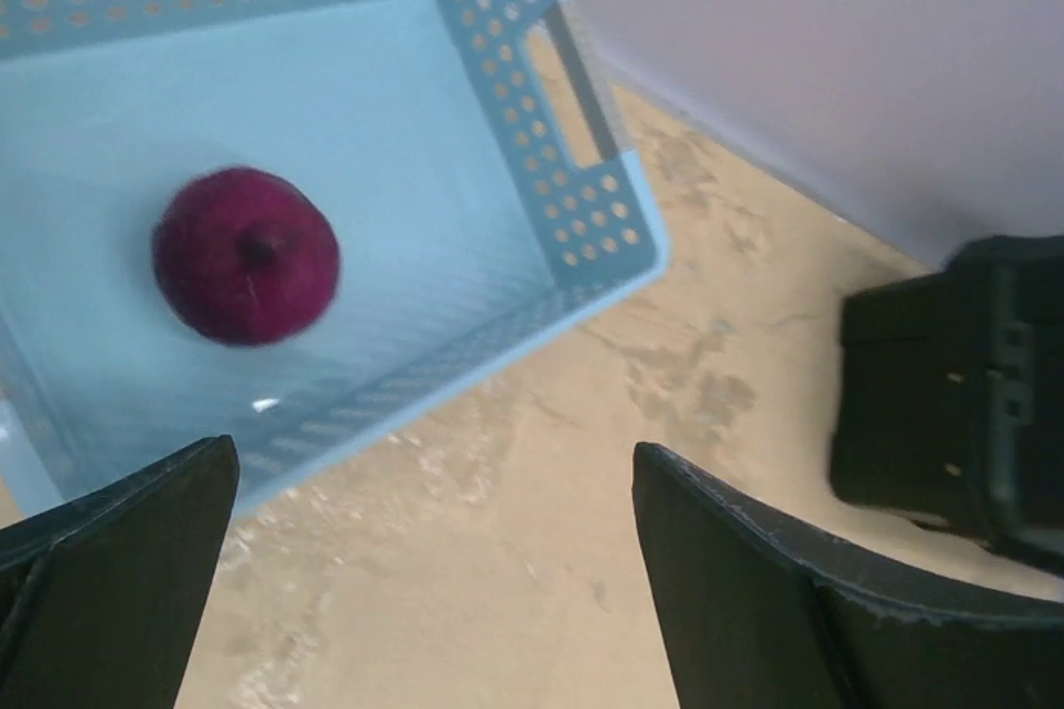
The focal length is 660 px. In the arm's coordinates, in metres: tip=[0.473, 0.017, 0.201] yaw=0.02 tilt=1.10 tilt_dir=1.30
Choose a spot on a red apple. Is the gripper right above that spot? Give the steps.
Red apple: at (246, 244)
Where the gripper would land: (296, 458)
Offset right in the image ≈ -0.022 m
Offset up in the image ≈ 0.078 m
Image right, in the arm's axes = (cos(yaw), sin(yaw)) = (cos(0.02), sin(0.02)) = (1.000, 0.020)
Image up, in the arm's axes = (-sin(yaw), cos(yaw)) = (-0.020, 1.000)
Move = offset right × image right + offset up × image up = -0.022 × (1.000, 0.020) + 0.078 × (-0.020, 1.000) = (-0.024, 0.078) m
Goal = tip + move = (0.473, 0.017) + (-0.024, 0.078) = (0.449, 0.095) m
Distance to move = √((-0.024)² + 0.078²) = 0.082 m
Lined up (within 0.02 m)? 0.082 ≥ 0.02, so no
